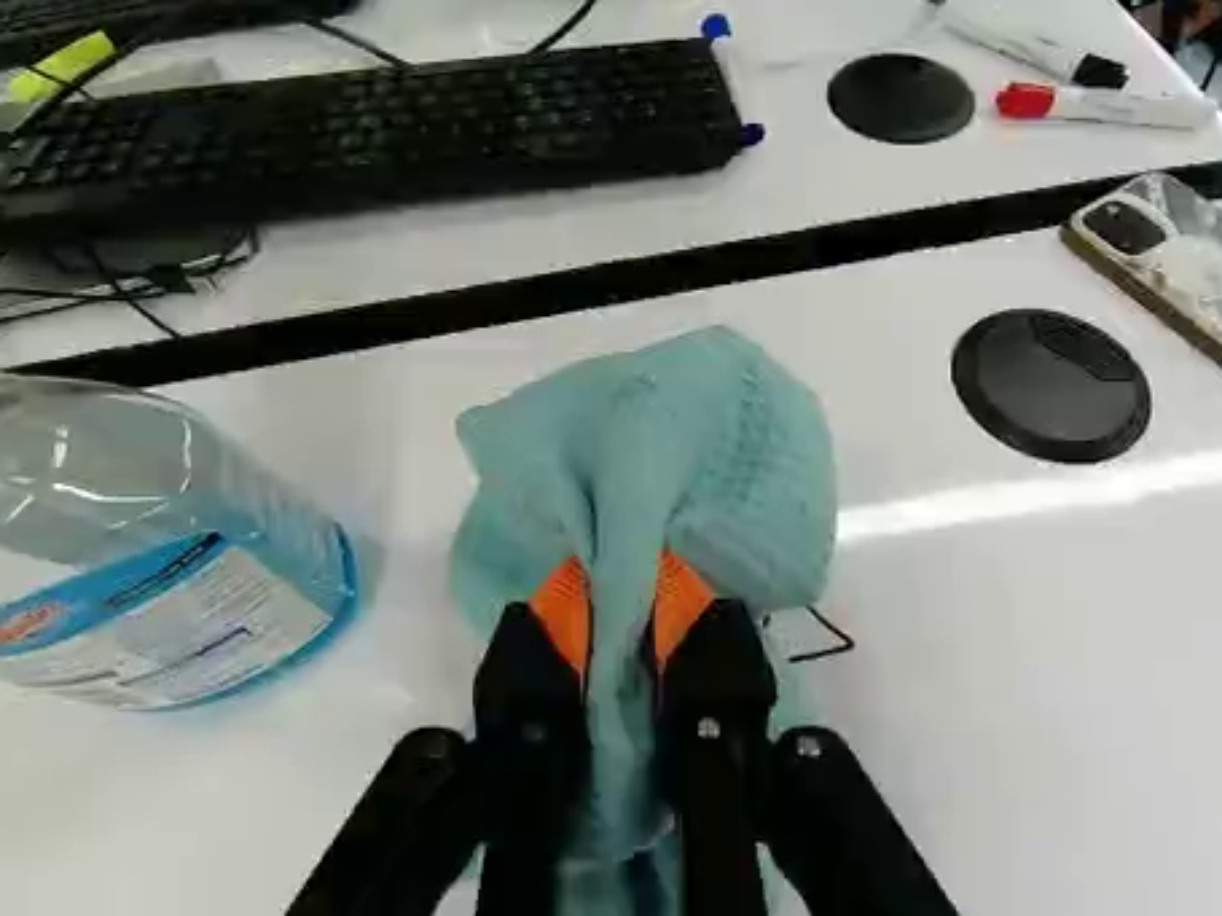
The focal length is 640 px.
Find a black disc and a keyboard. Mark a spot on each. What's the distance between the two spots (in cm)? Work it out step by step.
Black disc: pixel (887, 98), depth ≈ 40.8 cm
Keyboard: pixel (342, 141), depth ≈ 37.2 cm
Difference across the image ≈ 33.6 cm
Depth difference = 40.8 - 37.2 = 3.6 cm
Total distance = √(difference across the image² + depth difference²) = √(33.6² + 3.6²) = 33.8 cm
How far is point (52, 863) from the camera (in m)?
0.24
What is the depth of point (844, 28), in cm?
44.8
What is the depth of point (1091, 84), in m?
0.39
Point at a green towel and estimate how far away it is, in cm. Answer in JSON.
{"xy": [683, 441], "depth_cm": 15.0}
